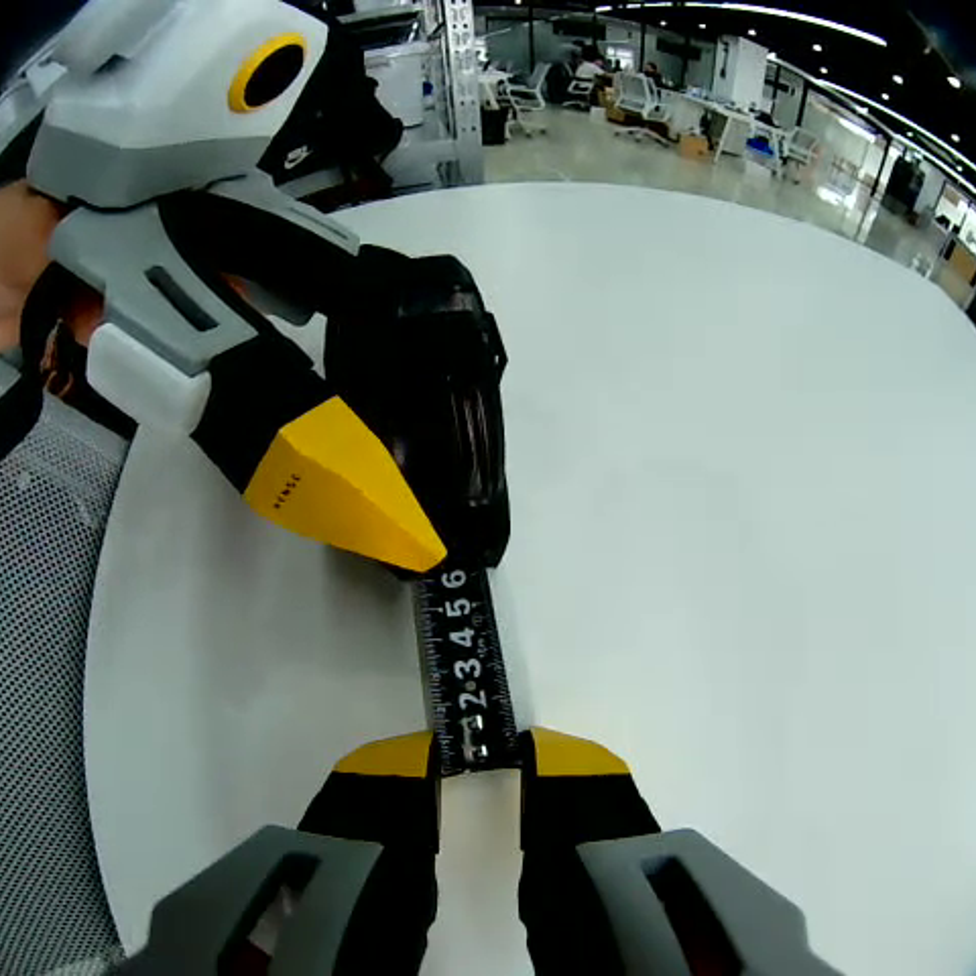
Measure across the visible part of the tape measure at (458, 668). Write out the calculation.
Physical size ≈ 2.2 cm
Endpoints: (424, 675), (502, 661)
Size in the image = √((502 − 424)² + (675 − 661)²) = 79 px
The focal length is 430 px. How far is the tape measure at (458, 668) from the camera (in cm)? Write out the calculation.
Distance = focal length × physical size ÷ size in the image = 430 × 2.2 ÷ 79 = 12.0 cm
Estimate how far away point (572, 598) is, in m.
0.142
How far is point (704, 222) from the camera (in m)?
0.282
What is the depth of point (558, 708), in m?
0.126
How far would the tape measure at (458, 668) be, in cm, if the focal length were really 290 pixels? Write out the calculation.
Distance = focal length × physical size ÷ size in the image = 290 × 2.2 ÷ 79 = 8.1 cm
